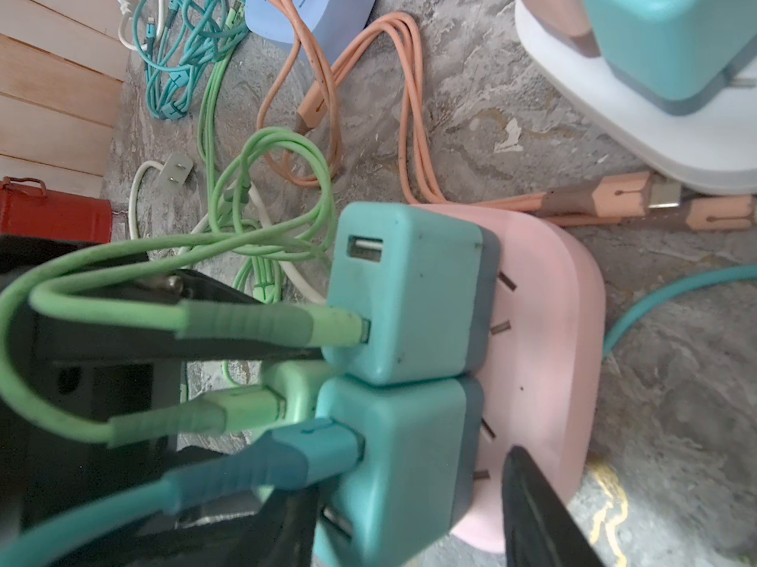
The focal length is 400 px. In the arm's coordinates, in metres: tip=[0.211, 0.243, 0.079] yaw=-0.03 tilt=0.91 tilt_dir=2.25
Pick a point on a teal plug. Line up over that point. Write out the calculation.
Teal plug: pixel (401, 513)
Going straight down, the gripper lands at: (397, 473)
Error right in the picture ≈ 0.002 m
Error up in the picture ≈ -0.007 m
Picture right, in the arm's axes = (cos(yaw), sin(yaw)) = (cos(-0.03), sin(-0.03)) = (1.000, -0.030)
Picture up, in the arm's axes = (-sin(yaw), cos(yaw)) = (0.030, 1.000)
Move = error right * picture right + error up * picture up = 0.002 * (1.000, -0.030) + (-0.007) * (0.030, 1.000) = (0.002, -0.007) m
Target = tip + move = (0.211, 0.243) + (0.002, -0.007) = (0.213, 0.236) m
Distance to move = sqrt(0.002^2 + (-0.007)^2) = 0.007 m
Already lined up (within 0.02 m)? 0.007 < 0.02, so yes
